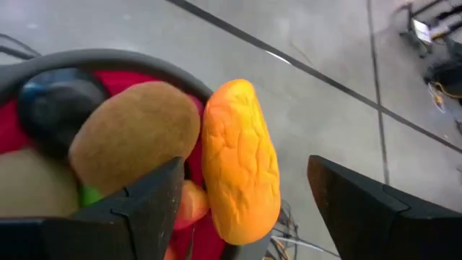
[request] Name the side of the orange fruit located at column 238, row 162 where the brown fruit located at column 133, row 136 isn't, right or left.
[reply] right
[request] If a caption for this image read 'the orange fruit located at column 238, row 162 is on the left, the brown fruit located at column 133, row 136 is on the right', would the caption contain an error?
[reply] yes
